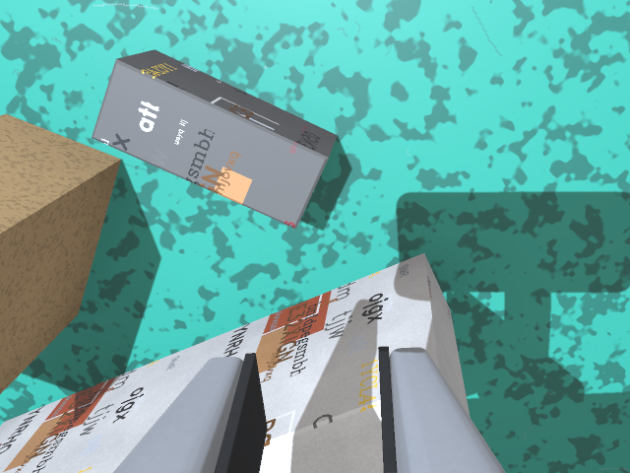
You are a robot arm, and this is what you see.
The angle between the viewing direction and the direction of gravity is 22°.
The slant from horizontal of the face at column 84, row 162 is 90°.
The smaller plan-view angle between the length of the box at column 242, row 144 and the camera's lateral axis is 23°.
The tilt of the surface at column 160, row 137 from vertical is 90°.
